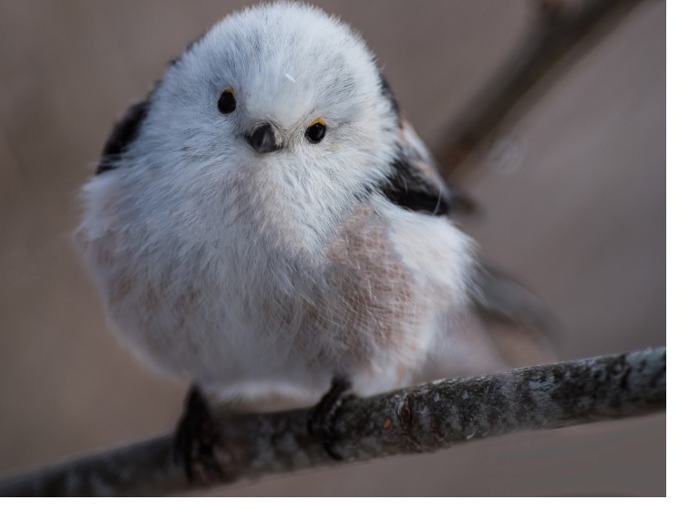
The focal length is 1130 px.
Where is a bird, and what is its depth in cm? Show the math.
Location: (278, 224)
Edges: (188, 48), (367, 392)
Span in the image = √((367 − 188)² + (392 − 48)²) = 388 px
Real span ≈ 5.6 cm
Distance from the camera = focal length × real span ÷ span in the image = 1130 × 5.6 ÷ 388 = 16.3 cm
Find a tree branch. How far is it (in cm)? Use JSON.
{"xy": [372, 425], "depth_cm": 16.5}
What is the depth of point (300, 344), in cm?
17.1
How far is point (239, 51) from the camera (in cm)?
15.0
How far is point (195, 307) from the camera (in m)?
0.167
